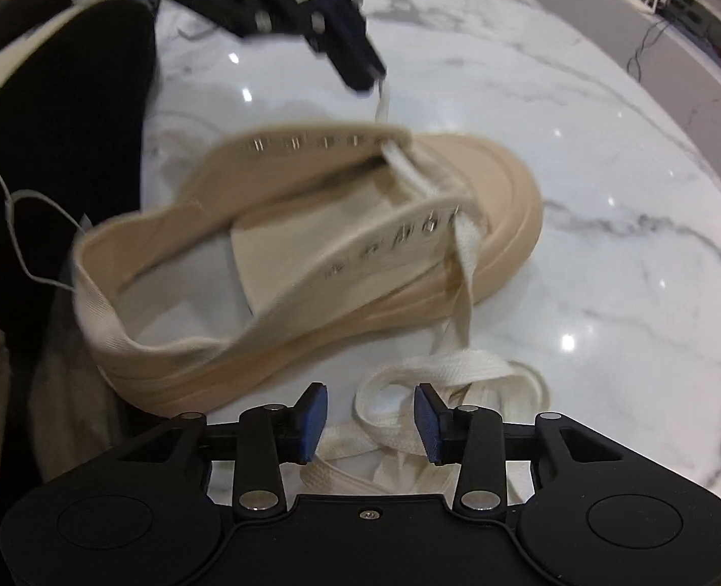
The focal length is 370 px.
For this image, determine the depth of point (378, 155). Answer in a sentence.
Point (378, 155) appears at a camera distance of 17.1 cm.

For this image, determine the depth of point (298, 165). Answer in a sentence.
Point (298, 165) appears at a camera distance of 16.1 cm.

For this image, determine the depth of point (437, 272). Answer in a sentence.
Point (437, 272) appears at a camera distance of 15.7 cm.

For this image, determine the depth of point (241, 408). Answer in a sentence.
Point (241, 408) appears at a camera distance of 17.7 cm.

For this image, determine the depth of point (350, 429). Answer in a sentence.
Point (350, 429) appears at a camera distance of 17.2 cm.

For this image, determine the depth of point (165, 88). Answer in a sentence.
Point (165, 88) appears at a camera distance of 29.6 cm.

